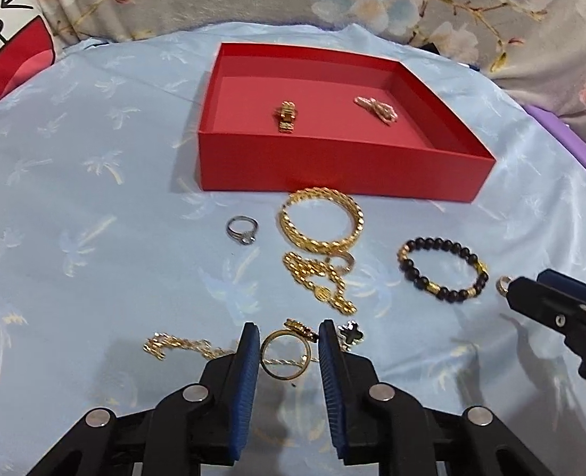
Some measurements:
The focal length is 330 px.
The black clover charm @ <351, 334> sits 168 mm from the camera.
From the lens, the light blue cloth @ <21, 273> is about 158 mm away.
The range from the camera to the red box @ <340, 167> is 228 mm.
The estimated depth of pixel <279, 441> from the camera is 127 mm.
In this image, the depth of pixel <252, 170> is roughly 222 mm.
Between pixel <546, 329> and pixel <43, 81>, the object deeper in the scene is pixel <43, 81>.
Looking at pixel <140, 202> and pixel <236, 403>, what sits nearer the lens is pixel <236, 403>.
